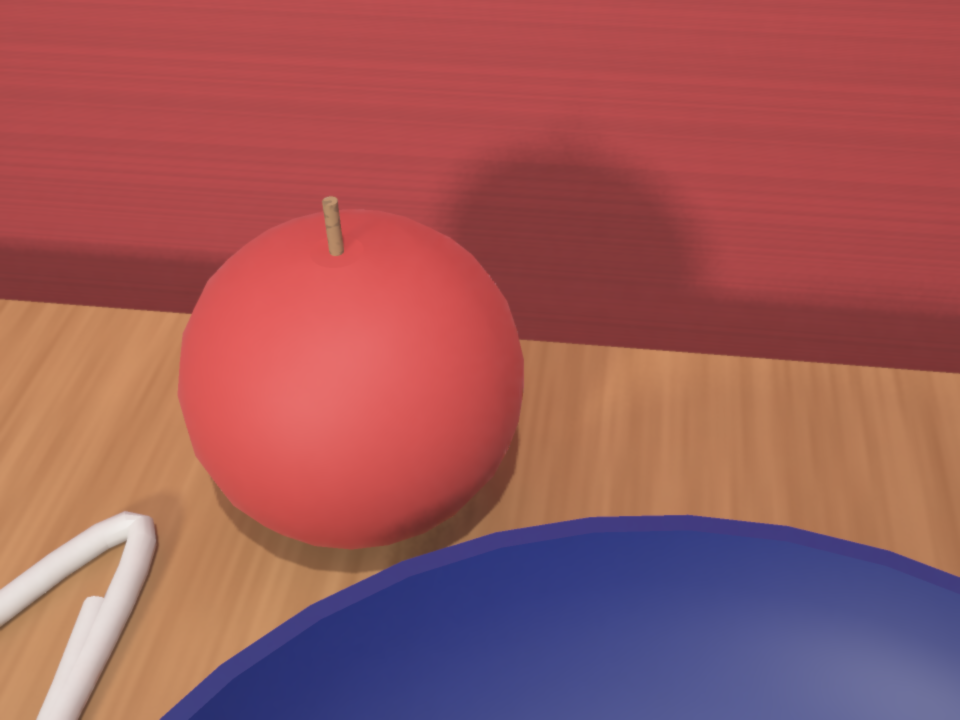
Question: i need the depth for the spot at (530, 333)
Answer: approx. 332 mm

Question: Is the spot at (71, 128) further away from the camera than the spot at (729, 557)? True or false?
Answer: true

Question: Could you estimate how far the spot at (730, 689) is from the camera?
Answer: approx. 171 mm

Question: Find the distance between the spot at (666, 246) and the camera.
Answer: approx. 304 mm

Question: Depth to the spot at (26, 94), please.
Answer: approx. 301 mm

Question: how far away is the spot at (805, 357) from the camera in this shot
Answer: approx. 323 mm

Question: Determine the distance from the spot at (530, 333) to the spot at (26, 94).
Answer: approx. 153 mm

